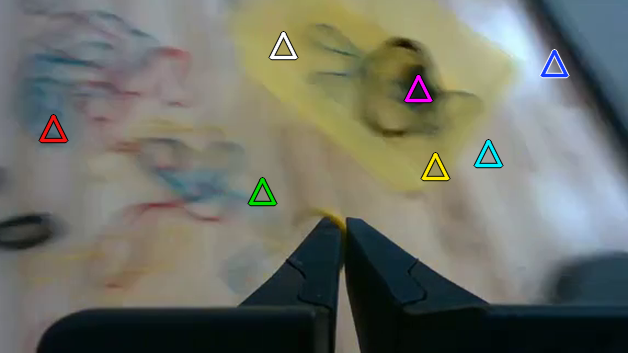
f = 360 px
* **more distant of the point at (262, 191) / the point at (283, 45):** point at (283, 45)
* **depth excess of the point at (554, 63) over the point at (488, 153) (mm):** 65
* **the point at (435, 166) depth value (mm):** 381
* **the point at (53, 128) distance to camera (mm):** 344
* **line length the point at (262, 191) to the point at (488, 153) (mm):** 254
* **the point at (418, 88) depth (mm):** 397
